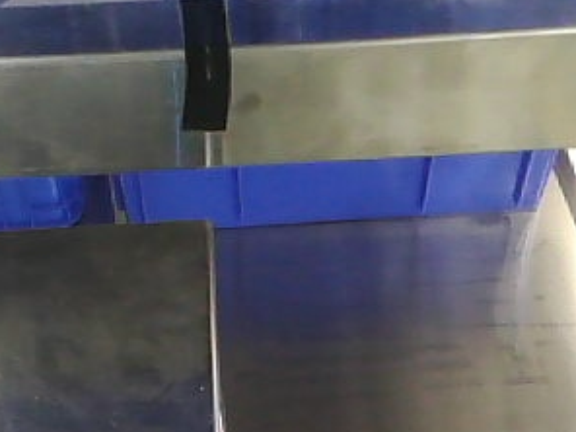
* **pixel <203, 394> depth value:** 38.0 cm
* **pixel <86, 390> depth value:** 38.1 cm
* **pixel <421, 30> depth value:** 37.6 cm
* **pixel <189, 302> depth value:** 41.6 cm
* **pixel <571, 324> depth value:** 98.0 cm
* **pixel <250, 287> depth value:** 103.4 cm
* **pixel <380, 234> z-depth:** 108.8 cm
